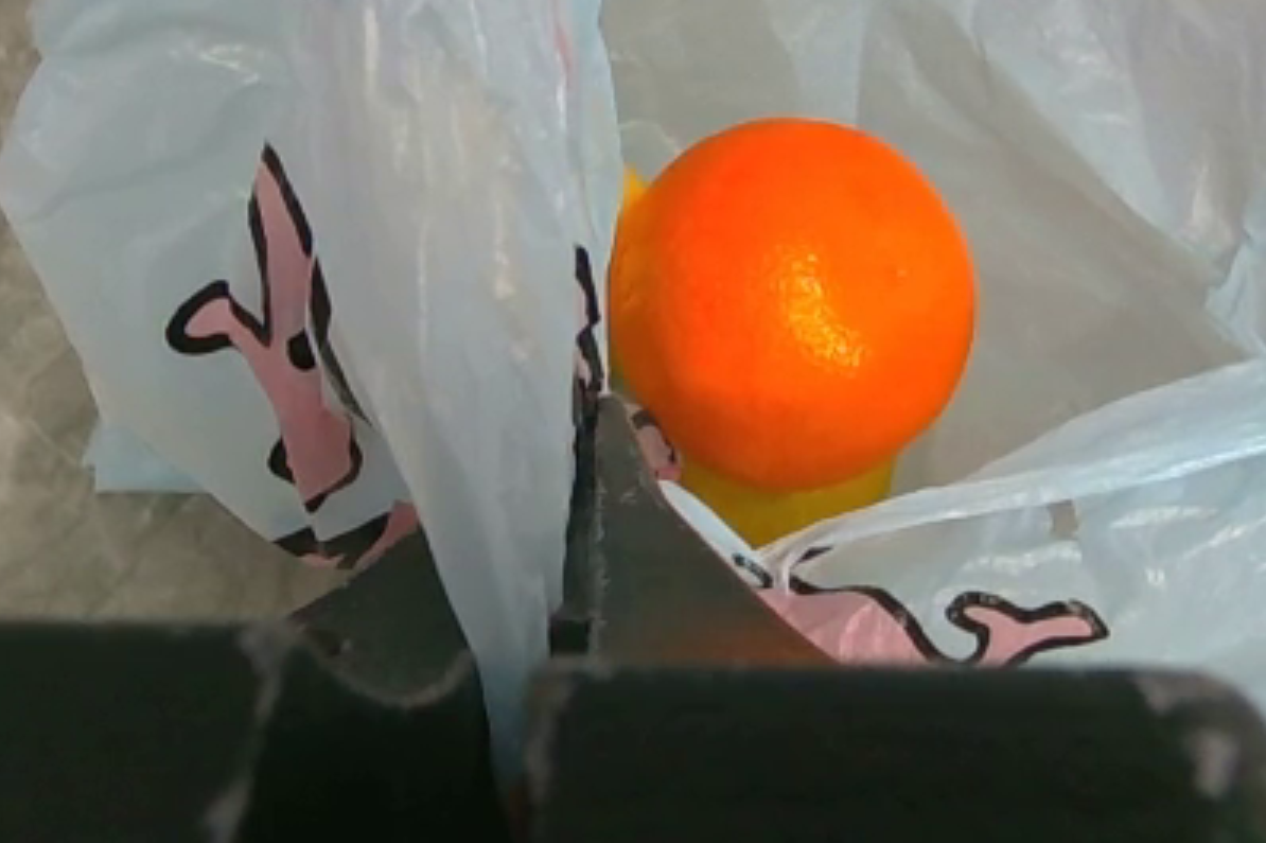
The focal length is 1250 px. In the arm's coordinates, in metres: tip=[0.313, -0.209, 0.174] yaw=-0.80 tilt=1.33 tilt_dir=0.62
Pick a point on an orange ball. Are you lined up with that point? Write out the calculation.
Orange ball: at (790, 294)
Where the gripper would land if it went straight down: (247, 592)
Gap right in the picture ≈ 0.067 m
Gap up in the picture ≈ 0.046 m
Picture right, in the arm's axes = (cos(yaw), sin(yaw)) = (cos(-0.80), sin(-0.80)) = (0.697, -0.717)
Picture up, in the arm's axes = (-sin(yaw), cos(yaw)) = (0.717, 0.697)
Move = gap right × picture right + gap up × picture up = 0.067 × (0.697, -0.717) + 0.046 × (0.717, 0.697) = (0.080, -0.016) m
New position = tip + move = (0.313, -0.209) + (0.080, -0.016) = (0.393, -0.225) m
Length of the move = √(0.080² + (-0.016)²) = 0.082 m
Lined up (within 0.02 m)? 0.082 ≥ 0.02, so no
